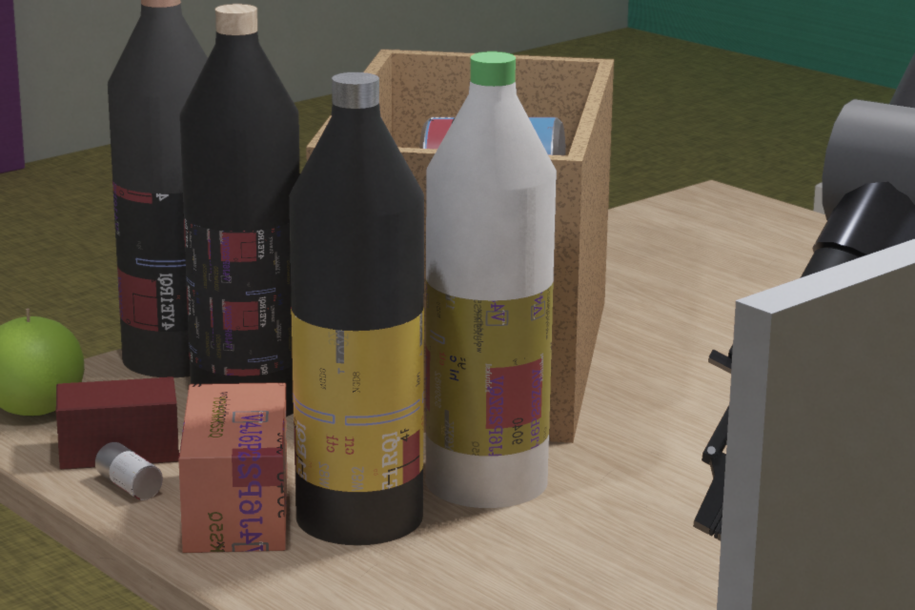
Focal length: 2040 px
please estimate depth for the block @ (116, 419)
Give it in m. No need to be exact. Answer: 1.5 m
please estimate depth for the surface at (502, 580)
Give it in m. No need to be exact. Answer: 1.3 m
please estimate depth for the bottle @ (239, 211)
Give it in m. No need to be exact. Answer: 1.5 m
